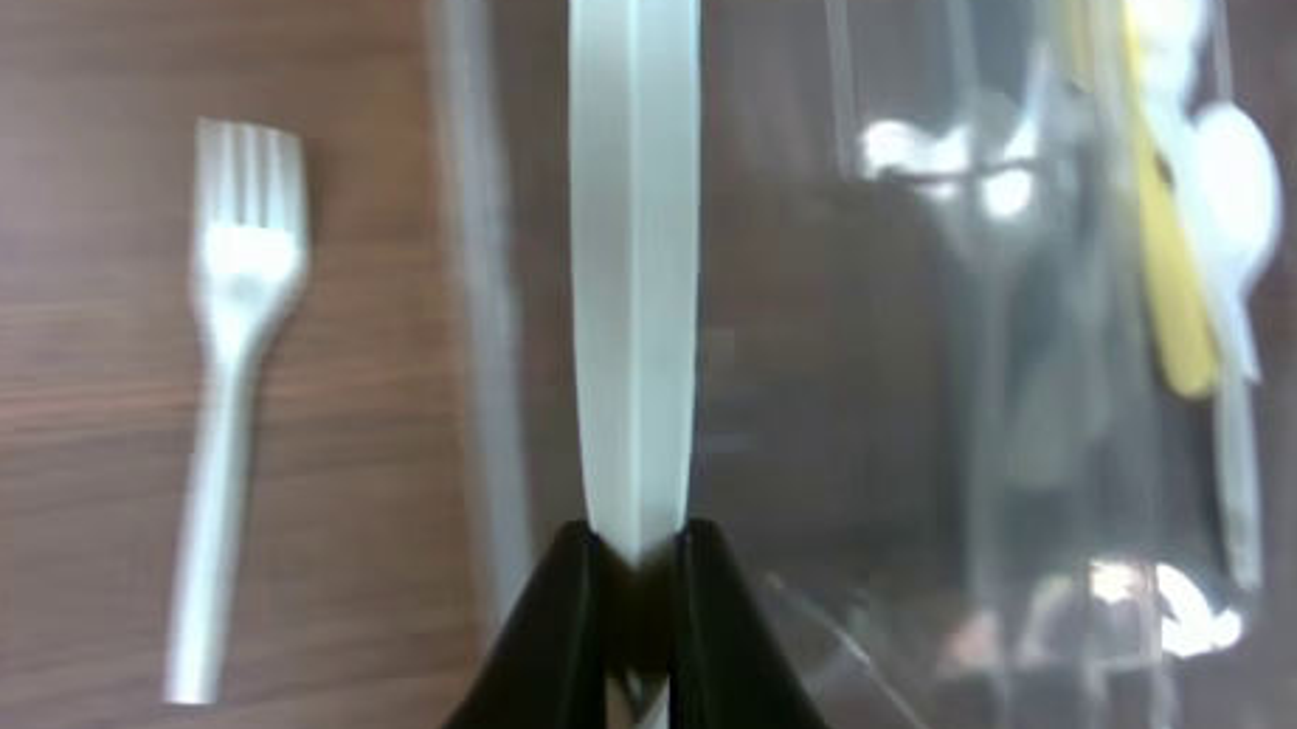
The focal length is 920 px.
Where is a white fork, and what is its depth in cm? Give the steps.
Pixel: (254, 181)
Edges: (226, 634), (256, 129)
Size in pixels = √((256 - 226)² + (634 - 129)²) = 506 px
Actual size ≈ 14.8 cm
Distance from the camera = focal length · actual size / size in pixels = 920 · 14.8 / 506 = 26.9 cm
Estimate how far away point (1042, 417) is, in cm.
30.9
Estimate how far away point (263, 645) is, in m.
0.27
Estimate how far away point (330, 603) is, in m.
0.27
